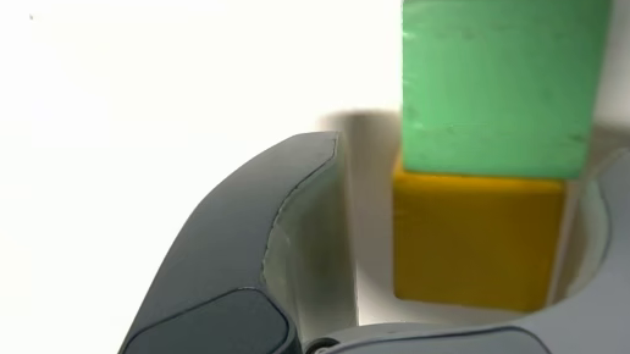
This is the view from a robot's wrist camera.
### Estimate the distance from the camera to the green cube near (x=496, y=82). Roughly is fine.
4 inches

### Does the yellow cube near (x=476, y=242) stretch wider than 2 inches? Return a boolean.
False

### How far into the scene is the yellow cube near (x=476, y=242), counting from the camera? Roughly is fine.
5 inches

